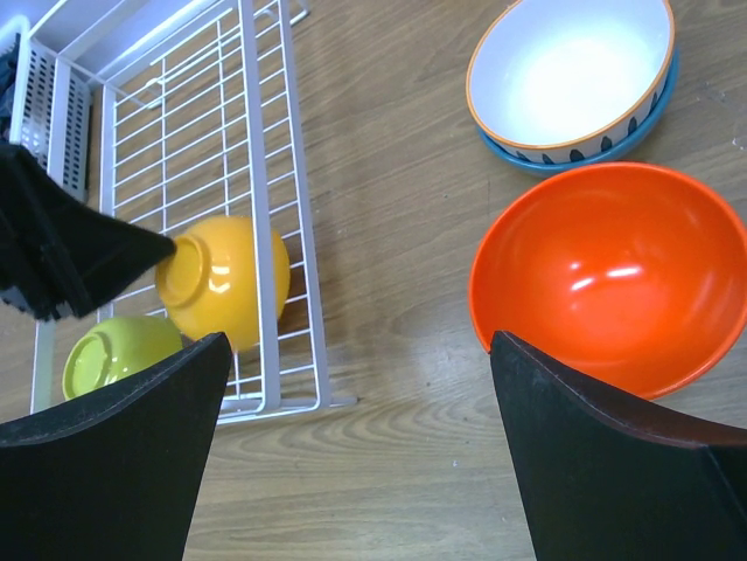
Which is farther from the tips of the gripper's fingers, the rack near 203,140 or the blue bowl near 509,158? rack
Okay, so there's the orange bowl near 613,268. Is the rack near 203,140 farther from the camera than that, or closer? farther
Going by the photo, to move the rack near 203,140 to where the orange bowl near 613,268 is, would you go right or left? right
